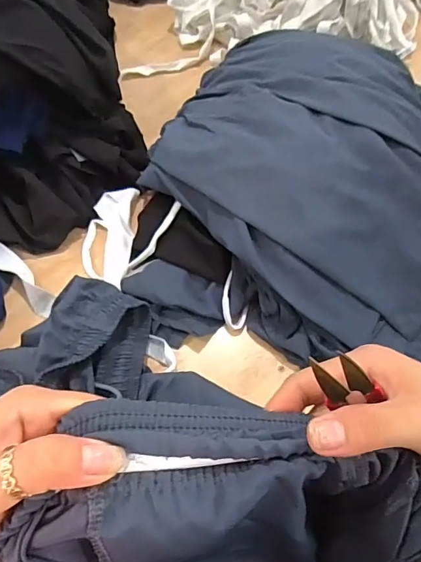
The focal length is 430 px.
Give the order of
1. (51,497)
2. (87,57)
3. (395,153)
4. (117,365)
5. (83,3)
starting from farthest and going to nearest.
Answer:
(83,3), (87,57), (395,153), (117,365), (51,497)

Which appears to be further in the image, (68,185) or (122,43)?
(122,43)

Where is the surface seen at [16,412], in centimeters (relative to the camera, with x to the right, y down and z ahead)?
(-8.2, 5.6, 18.3)

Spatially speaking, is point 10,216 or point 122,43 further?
point 122,43

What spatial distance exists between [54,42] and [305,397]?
20.30 inches

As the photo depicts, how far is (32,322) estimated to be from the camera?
1.750 ft

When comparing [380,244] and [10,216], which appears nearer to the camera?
[380,244]

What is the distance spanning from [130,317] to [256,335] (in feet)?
0.500

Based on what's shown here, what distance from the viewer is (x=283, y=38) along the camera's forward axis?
0.600 meters

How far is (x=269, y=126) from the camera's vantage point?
1.692ft

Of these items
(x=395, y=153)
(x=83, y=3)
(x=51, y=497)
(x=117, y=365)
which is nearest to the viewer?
(x=51, y=497)

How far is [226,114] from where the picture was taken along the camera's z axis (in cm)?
53.7

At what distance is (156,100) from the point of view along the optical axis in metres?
0.709

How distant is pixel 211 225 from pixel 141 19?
1.739 feet

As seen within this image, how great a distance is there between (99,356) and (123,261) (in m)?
0.144

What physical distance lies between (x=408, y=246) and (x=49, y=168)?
455 mm

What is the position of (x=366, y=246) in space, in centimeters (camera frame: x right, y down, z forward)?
(17.4, -3.8, 48.0)

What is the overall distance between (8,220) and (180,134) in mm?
251

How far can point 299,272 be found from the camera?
482 millimetres

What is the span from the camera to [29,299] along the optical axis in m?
0.537

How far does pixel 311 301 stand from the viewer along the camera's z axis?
477mm

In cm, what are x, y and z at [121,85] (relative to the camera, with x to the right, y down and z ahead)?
(-14.1, -31.3, 73.3)

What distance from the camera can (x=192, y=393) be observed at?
451 millimetres
